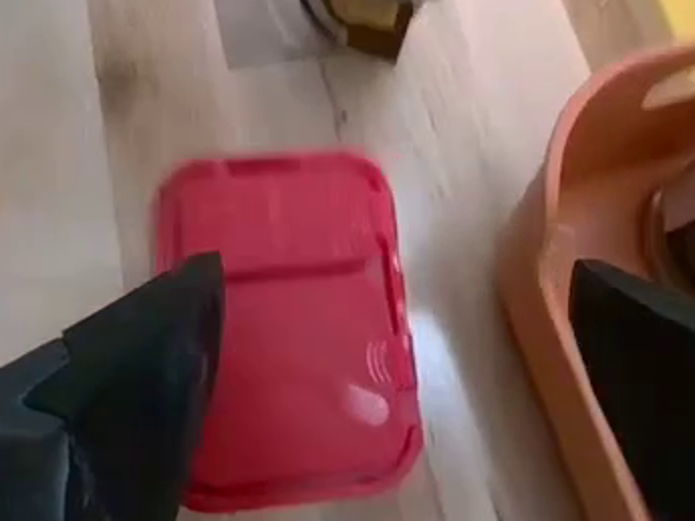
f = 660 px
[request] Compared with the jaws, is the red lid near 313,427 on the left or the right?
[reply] Left
